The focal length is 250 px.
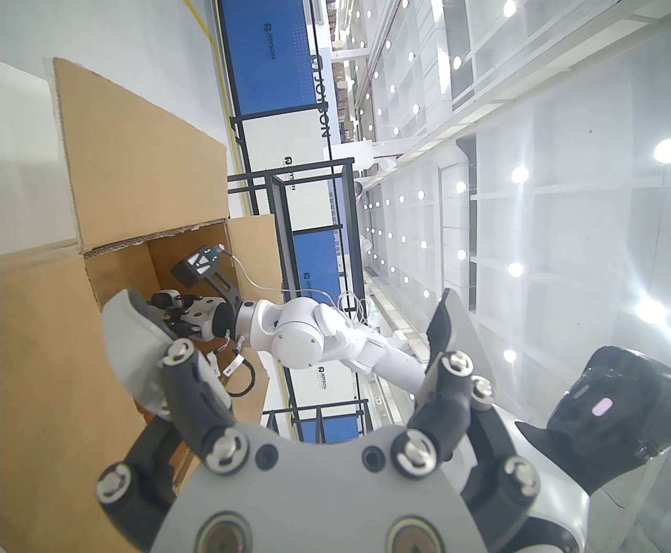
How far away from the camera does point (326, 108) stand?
9.424ft

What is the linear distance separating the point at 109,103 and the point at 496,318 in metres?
5.626

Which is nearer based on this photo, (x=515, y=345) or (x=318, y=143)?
(x=318, y=143)

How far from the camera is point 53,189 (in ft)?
0.944

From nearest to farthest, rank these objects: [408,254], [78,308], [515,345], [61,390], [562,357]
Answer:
[61,390] < [78,308] < [562,357] < [515,345] < [408,254]

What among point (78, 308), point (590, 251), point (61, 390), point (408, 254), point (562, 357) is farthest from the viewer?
point (408, 254)

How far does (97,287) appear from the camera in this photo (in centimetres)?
33.1

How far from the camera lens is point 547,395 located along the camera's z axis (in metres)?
3.715

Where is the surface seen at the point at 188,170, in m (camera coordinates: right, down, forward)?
(-0.154, -0.130, 0.288)

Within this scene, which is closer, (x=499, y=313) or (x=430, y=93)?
(x=499, y=313)

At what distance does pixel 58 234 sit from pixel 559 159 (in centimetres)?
494.5

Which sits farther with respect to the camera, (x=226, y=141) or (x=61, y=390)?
(x=226, y=141)

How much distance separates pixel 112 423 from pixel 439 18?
680.7 centimetres

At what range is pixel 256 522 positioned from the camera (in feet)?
0.156

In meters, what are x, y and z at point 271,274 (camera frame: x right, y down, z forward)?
(-0.108, -0.014, 0.548)

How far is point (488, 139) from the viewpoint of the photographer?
4329mm

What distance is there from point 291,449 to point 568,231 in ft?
15.472

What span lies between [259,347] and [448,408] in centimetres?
32.3

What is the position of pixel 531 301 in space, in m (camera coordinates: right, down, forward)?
(3.375, 0.333, 3.884)

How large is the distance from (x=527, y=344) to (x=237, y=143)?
5287mm

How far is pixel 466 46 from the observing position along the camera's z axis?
13.598 ft

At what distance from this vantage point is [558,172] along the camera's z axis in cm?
327.0

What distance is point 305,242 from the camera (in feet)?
10.751
